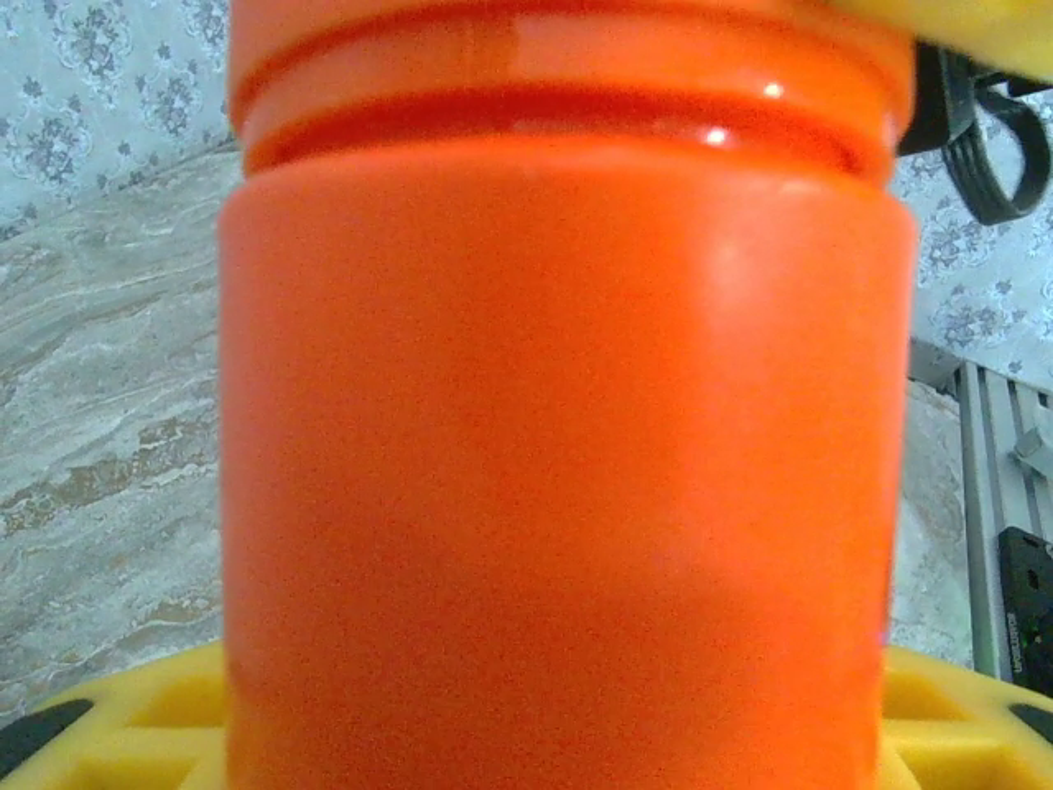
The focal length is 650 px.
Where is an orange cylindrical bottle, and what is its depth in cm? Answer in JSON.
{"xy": [568, 259], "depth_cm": 4.2}
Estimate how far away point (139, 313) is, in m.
0.438
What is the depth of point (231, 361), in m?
0.053
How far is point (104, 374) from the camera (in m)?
0.397
